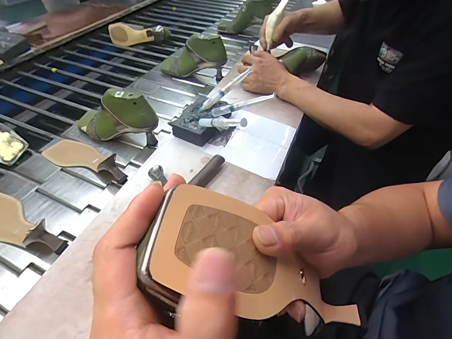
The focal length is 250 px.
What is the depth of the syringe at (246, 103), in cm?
51.2
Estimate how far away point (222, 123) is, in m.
0.462
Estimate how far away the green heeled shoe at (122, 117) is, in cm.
59.3
